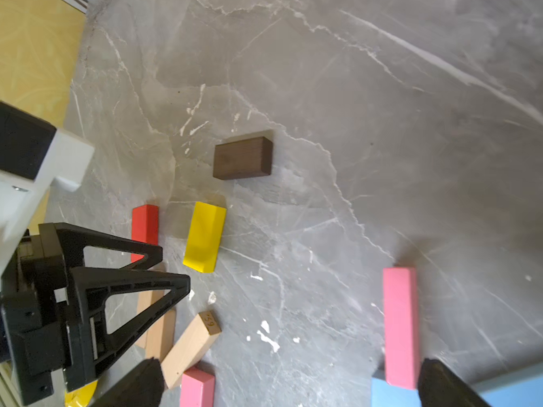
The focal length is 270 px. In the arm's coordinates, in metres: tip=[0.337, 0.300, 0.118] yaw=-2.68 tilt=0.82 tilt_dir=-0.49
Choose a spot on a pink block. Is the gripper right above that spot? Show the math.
Pink block: at (398, 327)
Where the gripper would land: (369, 324)
Error right in the picture ≈ 0.023 m
Error up in the picture ≈ 0.005 m
Picture right, in the arm's axes = (cos(yaw), sin(yaw)) = (cos(-2.68), sin(-2.68)) = (-0.895, -0.445)
Picture up, in the arm's axes = (-sin(yaw), cos(yaw)) = (0.445, -0.895)
Move = error right · picture right + error up · picture up = 0.023 · (-0.895, -0.445) + 0.005 · (0.445, -0.895) = (-0.018, -0.015) m
Goal = tip + move = (0.337, 0.300) + (-0.018, -0.015) = (0.319, 0.285) m
Distance to move = √((-0.018)² + (-0.015)²) = 0.023 m
Lined up (within 0.02 m)? 0.023 ≥ 0.02, so no
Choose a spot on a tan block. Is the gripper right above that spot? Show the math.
Tan block: at (190, 348)
Where the gripper would land: (369, 324)
Error right in the picture ≈ -0.160 m
Error up in the picture ≈ -0.033 m
Picture right, in the arm's axes = (cos(yaw), sin(yaw)) = (cos(-2.68), sin(-2.68)) = (-0.895, -0.445)
Picture up, in the arm's axes = (-sin(yaw), cos(yaw)) = (0.445, -0.895)
Move = error right · picture right + error up · picture up = -0.160 · (-0.895, -0.445) + (-0.033) · (0.445, -0.895) = (0.129, 0.101) m
Goal = tip + move = (0.337, 0.300) + (0.129, 0.101) = (0.466, 0.401) m
Distance to move = √(0.129² + 0.101²) = 0.164 m
Lined up (within 0.02 m)? 0.164 ≥ 0.02, so no
